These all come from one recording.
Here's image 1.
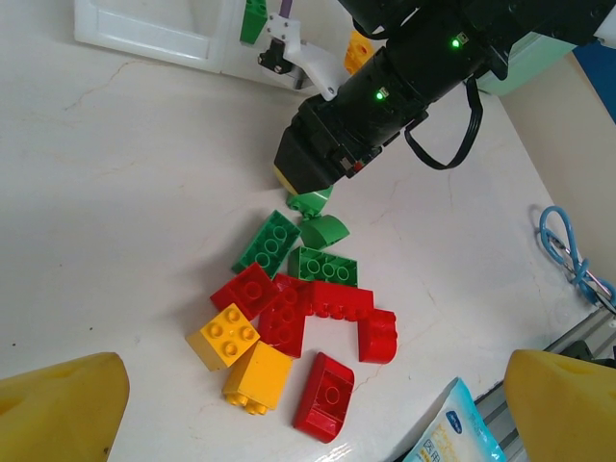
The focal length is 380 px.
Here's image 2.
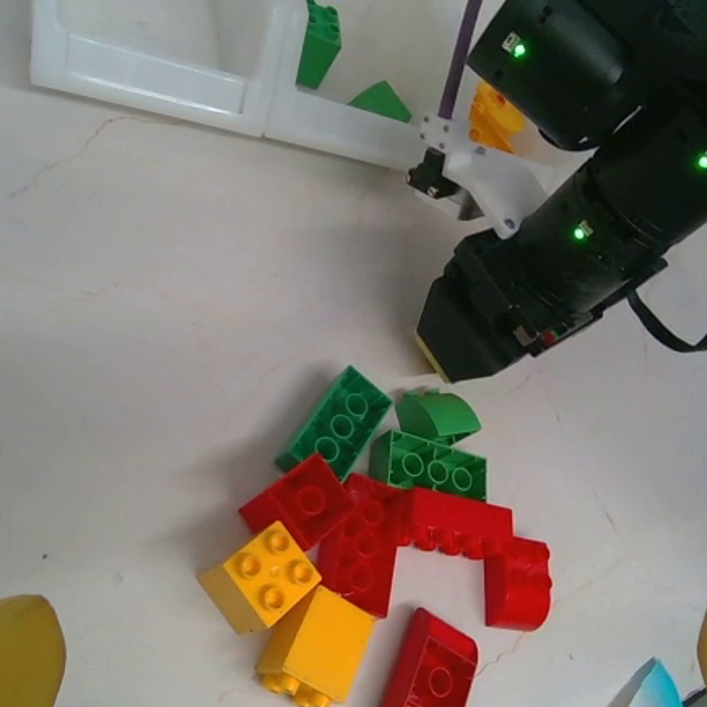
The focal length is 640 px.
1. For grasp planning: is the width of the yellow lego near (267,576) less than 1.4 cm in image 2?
No
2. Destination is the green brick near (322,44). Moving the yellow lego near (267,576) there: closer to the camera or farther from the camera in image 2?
Farther
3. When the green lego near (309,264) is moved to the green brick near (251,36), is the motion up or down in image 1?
Up
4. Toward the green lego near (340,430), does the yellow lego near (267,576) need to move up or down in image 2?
Up
